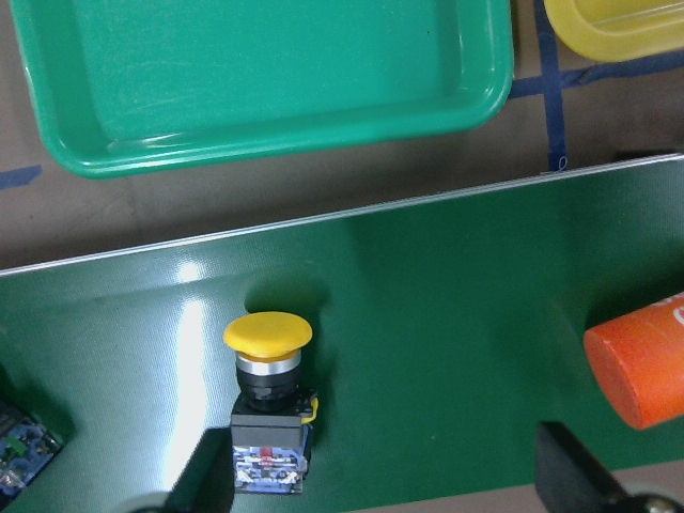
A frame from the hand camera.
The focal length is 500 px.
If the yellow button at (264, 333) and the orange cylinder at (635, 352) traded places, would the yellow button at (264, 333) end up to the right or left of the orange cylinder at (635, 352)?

right

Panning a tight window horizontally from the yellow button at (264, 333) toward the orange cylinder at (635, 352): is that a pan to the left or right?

right

